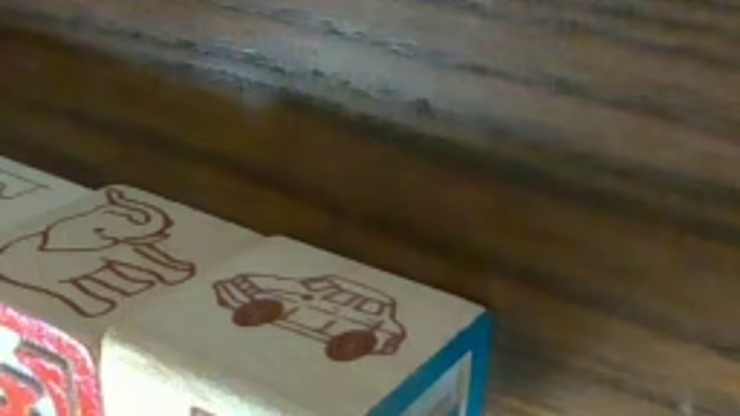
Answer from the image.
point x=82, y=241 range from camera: 12 cm.
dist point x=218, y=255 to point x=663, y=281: 5 cm.
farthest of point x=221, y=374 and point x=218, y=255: Point x=218, y=255.
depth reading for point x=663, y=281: 9 cm.
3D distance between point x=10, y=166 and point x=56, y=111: 1 cm.
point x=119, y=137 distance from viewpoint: 13 cm.
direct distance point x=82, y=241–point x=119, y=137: 2 cm.
